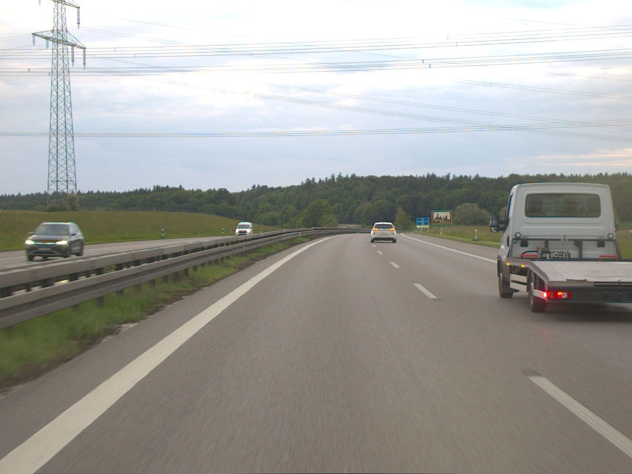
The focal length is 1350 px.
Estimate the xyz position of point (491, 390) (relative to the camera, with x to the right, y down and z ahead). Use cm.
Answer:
(156, 136, 1201)

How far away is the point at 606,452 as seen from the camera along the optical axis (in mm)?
8899

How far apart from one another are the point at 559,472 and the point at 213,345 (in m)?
8.42

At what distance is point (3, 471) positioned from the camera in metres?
8.10

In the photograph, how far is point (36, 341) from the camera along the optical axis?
14311 millimetres

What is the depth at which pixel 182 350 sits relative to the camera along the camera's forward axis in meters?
15.4

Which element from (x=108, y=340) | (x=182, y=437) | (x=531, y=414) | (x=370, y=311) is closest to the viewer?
(x=182, y=437)

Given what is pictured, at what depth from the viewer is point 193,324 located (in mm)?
19051

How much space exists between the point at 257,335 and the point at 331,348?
194 cm

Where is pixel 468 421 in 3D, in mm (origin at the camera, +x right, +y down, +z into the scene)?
(1149, 1380, 10185)

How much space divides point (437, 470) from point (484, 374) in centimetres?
514

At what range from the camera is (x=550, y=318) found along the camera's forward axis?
2072cm

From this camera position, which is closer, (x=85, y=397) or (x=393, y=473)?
(x=393, y=473)

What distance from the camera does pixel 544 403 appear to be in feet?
37.0

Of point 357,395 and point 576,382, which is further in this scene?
point 576,382

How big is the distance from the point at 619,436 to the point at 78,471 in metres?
3.87

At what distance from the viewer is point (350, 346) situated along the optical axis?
16159 millimetres

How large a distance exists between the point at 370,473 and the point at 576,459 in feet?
4.61

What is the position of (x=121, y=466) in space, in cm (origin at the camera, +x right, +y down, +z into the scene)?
(-120, 140, 834)

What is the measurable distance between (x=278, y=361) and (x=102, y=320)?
3.86 metres

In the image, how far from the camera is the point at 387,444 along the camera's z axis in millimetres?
9147

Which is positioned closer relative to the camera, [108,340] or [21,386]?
[21,386]

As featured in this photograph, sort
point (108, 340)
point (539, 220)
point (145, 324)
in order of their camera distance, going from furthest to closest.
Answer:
point (539, 220)
point (145, 324)
point (108, 340)
